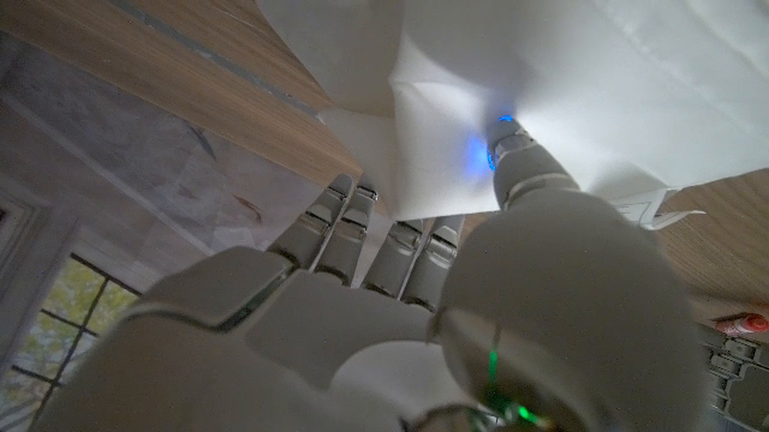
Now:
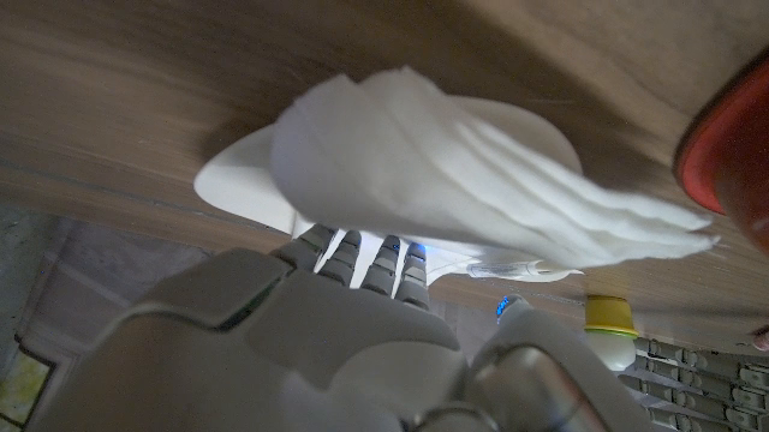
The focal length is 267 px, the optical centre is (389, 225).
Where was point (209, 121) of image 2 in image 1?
out of view
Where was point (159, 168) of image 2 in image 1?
out of view
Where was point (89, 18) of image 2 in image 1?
out of view
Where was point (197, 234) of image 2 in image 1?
[190, 96]
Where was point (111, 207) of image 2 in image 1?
[78, 22]
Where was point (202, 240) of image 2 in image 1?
[193, 108]
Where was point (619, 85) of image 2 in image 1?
out of view
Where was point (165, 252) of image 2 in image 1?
[143, 115]
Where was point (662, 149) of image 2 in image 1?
out of view
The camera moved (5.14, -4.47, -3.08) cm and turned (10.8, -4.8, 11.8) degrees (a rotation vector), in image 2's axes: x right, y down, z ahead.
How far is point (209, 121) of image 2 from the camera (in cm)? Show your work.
Same point in image 1: out of view, so can't triangulate
Depth by eye ≈ 13.8 cm
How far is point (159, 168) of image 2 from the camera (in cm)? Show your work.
Same point in image 1: out of view, so can't triangulate
Depth by eye ≈ 20.4 cm
